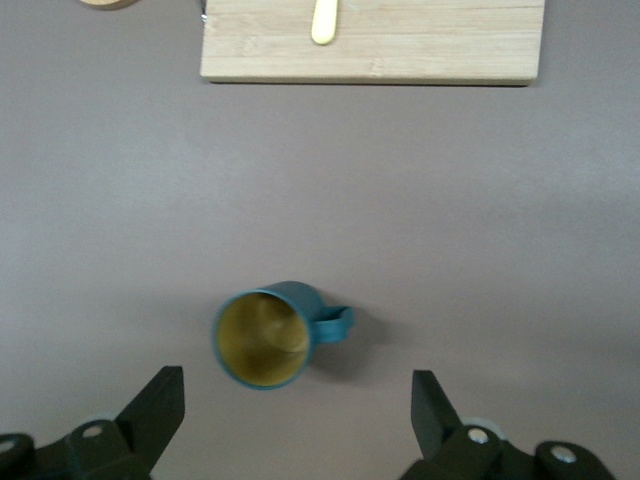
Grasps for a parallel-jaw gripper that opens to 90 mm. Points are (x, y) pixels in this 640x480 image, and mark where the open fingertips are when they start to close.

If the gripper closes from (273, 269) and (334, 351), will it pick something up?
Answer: Yes

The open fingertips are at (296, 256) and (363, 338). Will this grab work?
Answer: No

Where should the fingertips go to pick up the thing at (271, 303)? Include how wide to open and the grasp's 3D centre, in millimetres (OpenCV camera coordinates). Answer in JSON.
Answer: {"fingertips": [[264, 276], [319, 365]], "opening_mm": 90, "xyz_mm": [-27, 66, 336]}

